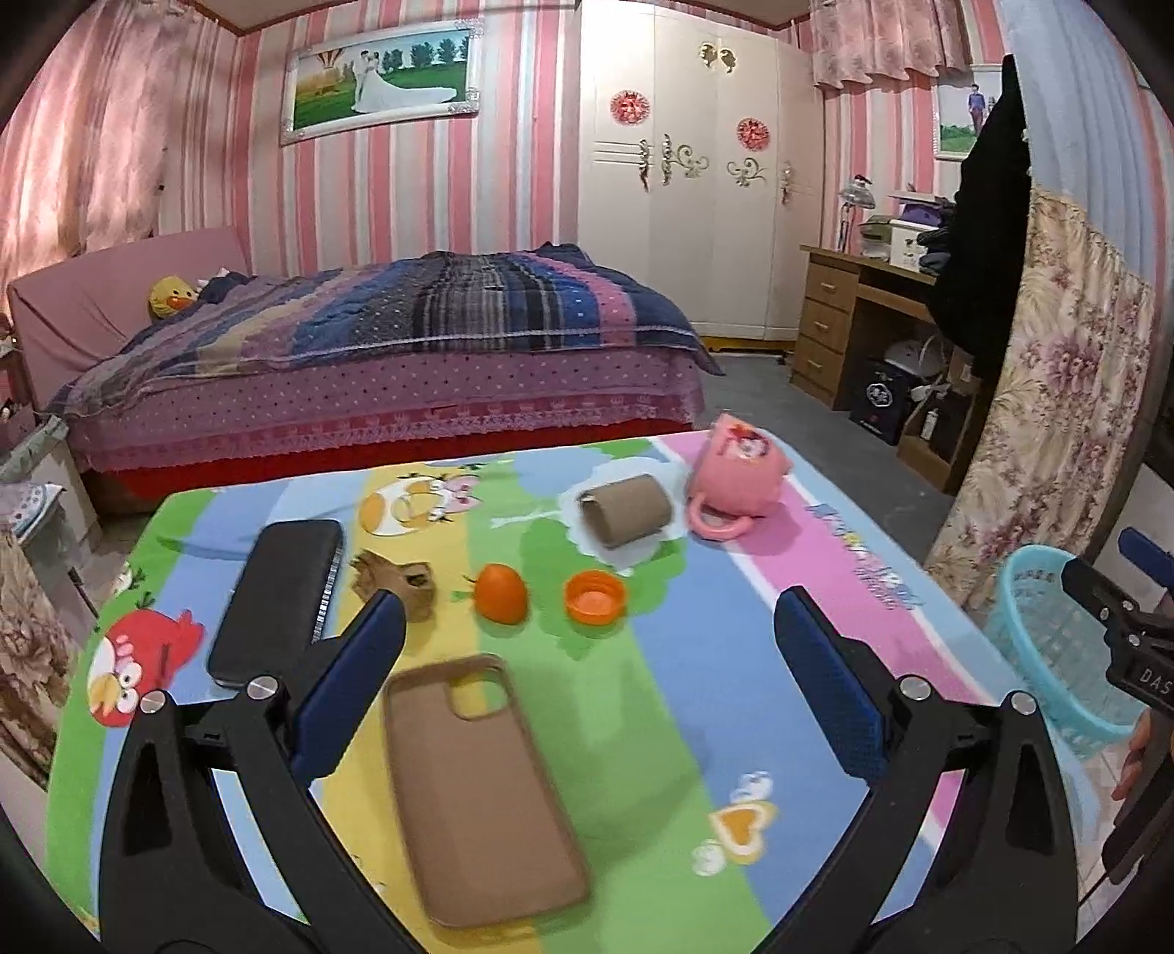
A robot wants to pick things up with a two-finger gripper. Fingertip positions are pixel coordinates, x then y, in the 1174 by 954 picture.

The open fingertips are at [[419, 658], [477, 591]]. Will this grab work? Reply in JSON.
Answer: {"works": false, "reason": "finger_hits_object"}

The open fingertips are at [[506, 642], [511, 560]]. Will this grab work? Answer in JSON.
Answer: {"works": true}

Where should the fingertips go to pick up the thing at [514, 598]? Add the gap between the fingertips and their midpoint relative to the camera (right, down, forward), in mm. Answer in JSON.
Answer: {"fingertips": [[458, 603], [544, 592]], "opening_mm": 57, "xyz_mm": [-55, 84, 280]}

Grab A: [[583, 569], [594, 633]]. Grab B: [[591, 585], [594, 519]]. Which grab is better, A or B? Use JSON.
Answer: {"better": "A", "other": "finger_hits_object"}

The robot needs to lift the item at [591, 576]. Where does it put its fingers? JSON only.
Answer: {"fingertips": [[568, 631], [610, 568]]}

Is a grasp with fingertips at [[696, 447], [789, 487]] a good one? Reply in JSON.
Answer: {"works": true}

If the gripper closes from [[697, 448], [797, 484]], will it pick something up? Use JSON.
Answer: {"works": true}

